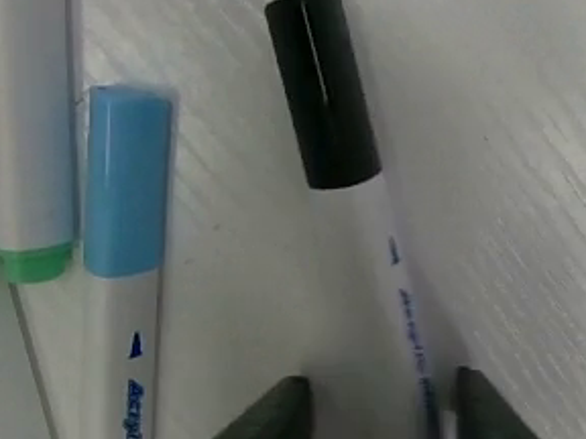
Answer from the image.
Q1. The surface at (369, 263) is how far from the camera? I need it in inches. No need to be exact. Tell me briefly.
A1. The depth is 6 in.

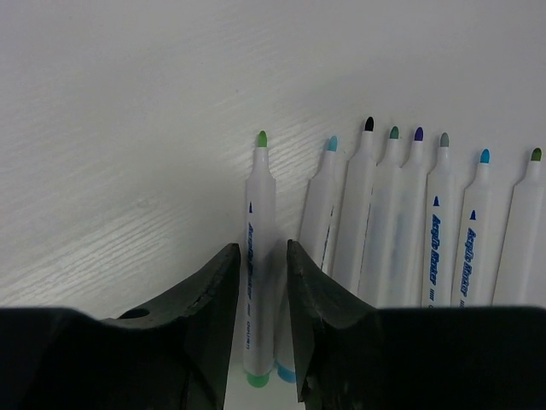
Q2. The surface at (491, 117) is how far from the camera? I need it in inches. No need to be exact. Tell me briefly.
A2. The depth is 7 in.

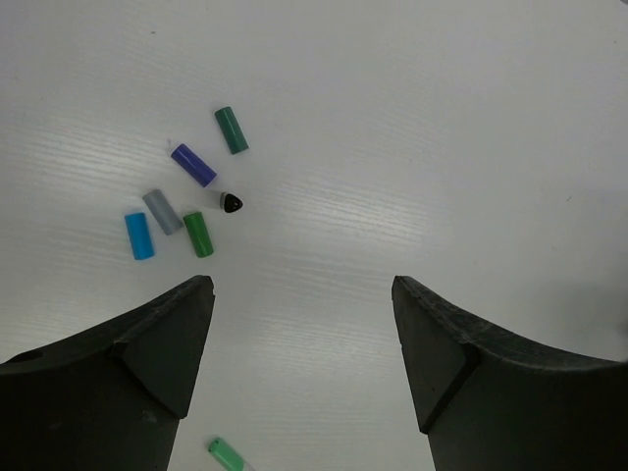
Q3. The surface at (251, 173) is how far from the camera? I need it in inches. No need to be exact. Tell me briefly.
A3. The depth is 11 in.

